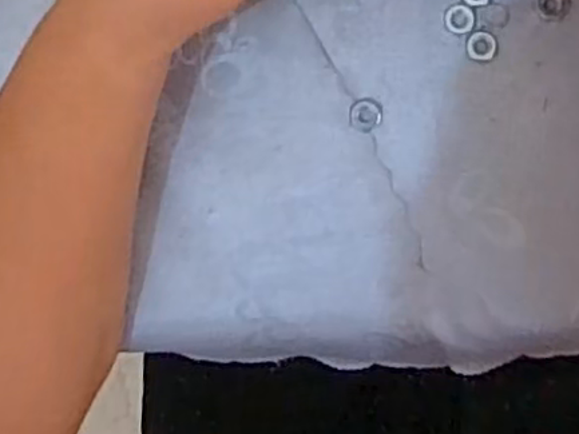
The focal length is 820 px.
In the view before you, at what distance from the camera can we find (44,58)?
0.307 m

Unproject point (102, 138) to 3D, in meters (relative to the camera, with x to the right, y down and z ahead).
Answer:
(-0.069, -0.031, 0.314)

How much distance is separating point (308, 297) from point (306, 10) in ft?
0.422

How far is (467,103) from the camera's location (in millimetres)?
352

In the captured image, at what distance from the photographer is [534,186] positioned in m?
0.354

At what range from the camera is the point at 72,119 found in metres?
0.306

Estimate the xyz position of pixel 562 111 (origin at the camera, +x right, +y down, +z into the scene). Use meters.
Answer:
(0.120, -0.046, 0.347)

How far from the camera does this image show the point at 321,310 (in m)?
0.378

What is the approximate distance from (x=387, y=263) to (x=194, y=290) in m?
0.087

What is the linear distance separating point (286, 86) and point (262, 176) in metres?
0.042

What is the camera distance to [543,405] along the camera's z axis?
55.1 cm

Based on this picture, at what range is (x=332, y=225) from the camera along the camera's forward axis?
371 millimetres

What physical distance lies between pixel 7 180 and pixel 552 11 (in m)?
0.230

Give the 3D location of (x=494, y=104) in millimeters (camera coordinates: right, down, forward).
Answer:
(90, -49, 351)

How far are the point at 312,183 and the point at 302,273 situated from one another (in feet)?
0.133

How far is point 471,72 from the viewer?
0.349 m

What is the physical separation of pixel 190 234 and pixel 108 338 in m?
0.055

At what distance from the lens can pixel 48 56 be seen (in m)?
0.306
